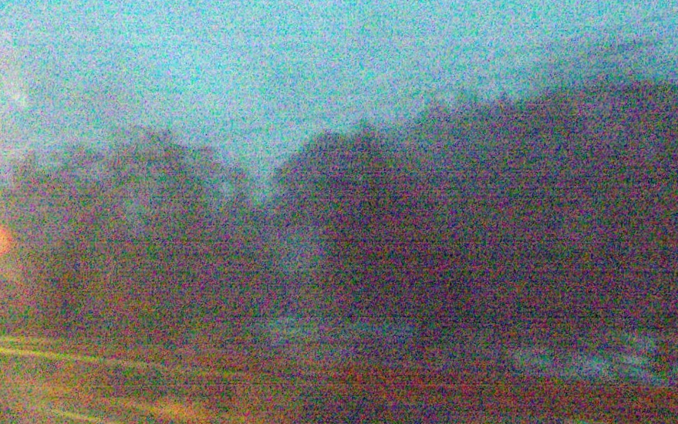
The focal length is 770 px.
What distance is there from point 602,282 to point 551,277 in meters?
2.18

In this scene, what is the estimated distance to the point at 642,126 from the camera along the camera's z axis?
2570cm

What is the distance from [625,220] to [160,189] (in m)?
33.6

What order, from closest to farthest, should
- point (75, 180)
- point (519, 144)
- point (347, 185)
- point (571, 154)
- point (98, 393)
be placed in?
point (519, 144) < point (571, 154) < point (347, 185) < point (98, 393) < point (75, 180)

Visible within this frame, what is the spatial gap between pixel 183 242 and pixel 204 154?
789cm

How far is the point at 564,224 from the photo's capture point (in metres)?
27.9

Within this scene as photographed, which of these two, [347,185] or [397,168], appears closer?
[397,168]

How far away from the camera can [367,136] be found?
36127mm

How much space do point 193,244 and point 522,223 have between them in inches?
1142

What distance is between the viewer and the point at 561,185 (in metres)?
27.1

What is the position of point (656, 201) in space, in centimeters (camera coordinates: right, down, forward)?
(1090, -34, 2634)

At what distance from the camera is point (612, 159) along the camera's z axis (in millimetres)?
28214

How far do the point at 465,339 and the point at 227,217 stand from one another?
28.7 metres

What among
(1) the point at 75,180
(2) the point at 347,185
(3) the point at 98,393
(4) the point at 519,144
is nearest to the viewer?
(4) the point at 519,144

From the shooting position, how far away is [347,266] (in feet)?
123

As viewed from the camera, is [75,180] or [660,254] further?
[75,180]

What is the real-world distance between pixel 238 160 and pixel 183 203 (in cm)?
757

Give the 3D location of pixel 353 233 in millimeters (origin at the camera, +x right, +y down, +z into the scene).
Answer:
(682, 978, 34837)

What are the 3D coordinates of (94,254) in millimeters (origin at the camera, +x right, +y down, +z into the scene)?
(-17928, 3059, 56811)

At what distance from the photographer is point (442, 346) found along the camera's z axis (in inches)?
1247

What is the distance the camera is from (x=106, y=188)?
51.0 meters

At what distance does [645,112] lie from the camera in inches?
1160

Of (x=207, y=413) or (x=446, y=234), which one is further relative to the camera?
(x=207, y=413)
